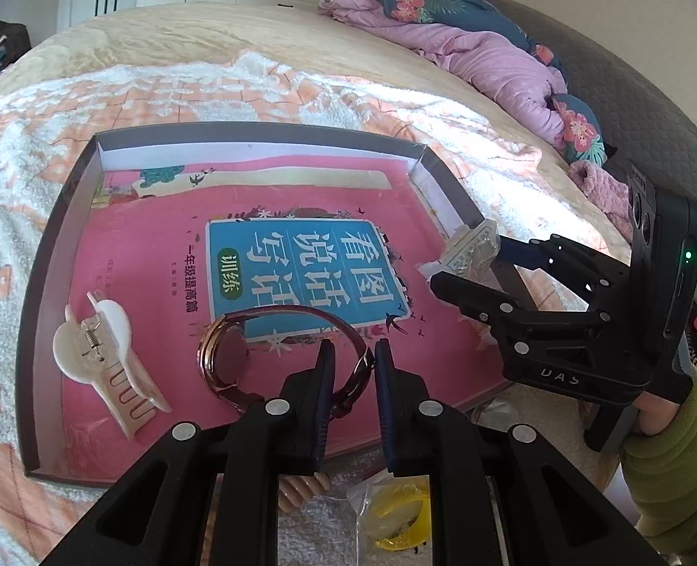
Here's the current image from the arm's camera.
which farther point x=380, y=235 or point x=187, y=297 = point x=380, y=235
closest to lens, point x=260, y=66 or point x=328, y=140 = point x=328, y=140
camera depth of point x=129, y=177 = 0.183 m
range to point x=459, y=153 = 0.382 m
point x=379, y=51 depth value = 0.747 m
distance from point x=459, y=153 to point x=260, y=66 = 0.305 m
